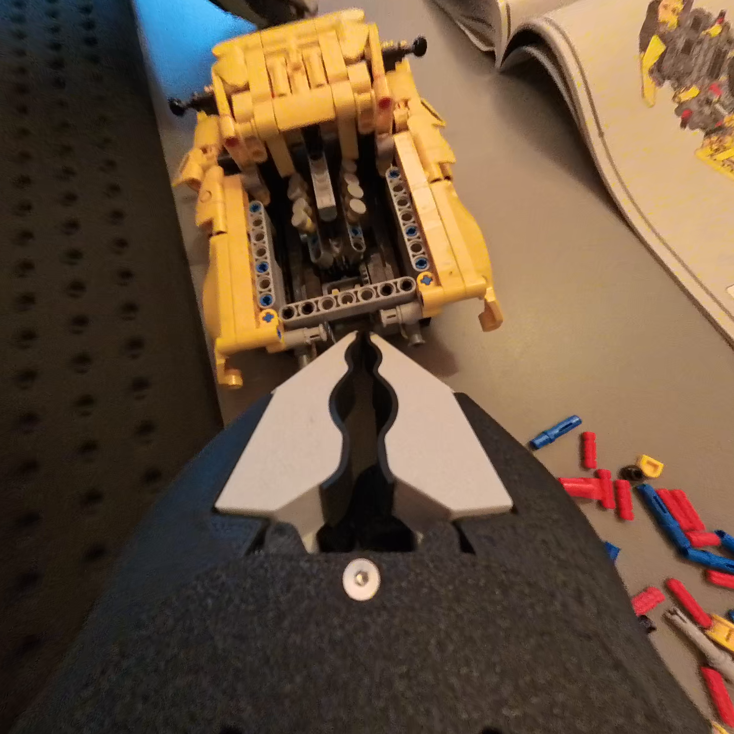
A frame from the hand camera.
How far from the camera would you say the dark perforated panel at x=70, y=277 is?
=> approximately 16.1 cm
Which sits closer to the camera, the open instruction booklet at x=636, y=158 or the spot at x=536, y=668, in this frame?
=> the spot at x=536, y=668
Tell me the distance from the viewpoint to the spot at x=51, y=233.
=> approximately 17.0 cm
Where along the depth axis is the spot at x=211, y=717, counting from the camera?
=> approximately 3.7 cm
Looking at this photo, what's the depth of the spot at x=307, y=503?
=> approximately 6.7 cm
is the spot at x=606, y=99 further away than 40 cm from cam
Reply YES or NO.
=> NO
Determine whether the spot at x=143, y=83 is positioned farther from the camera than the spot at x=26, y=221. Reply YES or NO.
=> YES
